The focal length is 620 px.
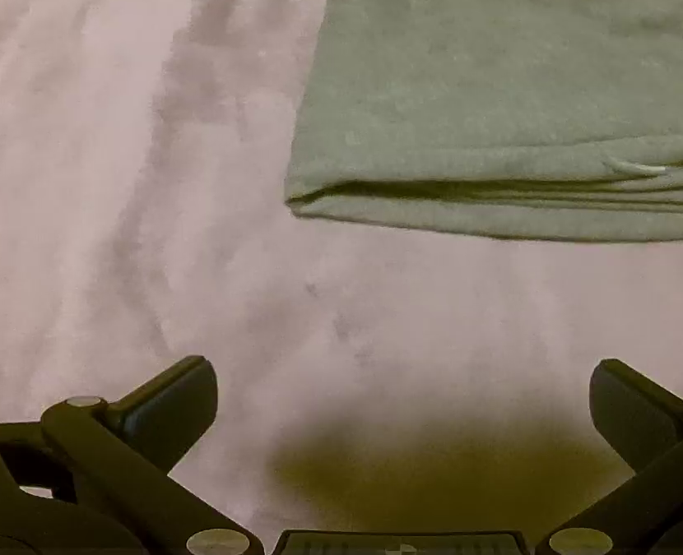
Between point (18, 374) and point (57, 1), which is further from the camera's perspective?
point (57, 1)

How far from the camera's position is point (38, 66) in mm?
430

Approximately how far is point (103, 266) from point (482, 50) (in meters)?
0.254

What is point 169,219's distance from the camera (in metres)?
0.354

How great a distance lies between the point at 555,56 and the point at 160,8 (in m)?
0.307

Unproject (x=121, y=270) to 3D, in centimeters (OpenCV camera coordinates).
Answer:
(-12.8, -0.2, 34.2)

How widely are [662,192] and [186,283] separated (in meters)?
0.268

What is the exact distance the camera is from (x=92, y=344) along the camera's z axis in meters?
0.324

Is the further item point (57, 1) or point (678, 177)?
point (57, 1)

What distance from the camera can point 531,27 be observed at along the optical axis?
33.3cm

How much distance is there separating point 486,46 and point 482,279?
0.444 feet

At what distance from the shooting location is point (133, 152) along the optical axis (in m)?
0.377

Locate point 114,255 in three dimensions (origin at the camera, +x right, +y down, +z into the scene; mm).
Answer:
(-134, -11, 347)

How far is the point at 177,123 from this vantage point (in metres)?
0.385

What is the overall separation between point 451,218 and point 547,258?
0.058 m

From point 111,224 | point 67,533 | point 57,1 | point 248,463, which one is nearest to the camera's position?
point 67,533

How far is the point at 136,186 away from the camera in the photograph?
0.367 m

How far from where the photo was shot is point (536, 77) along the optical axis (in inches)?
12.46

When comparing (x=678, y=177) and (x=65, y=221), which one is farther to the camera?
(x=65, y=221)

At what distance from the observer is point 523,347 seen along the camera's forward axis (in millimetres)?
304

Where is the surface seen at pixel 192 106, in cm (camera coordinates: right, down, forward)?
(-10.0, -11.1, 38.9)

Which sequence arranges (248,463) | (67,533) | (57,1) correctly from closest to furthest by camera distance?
1. (67,533)
2. (248,463)
3. (57,1)

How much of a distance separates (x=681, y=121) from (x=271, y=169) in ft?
0.780
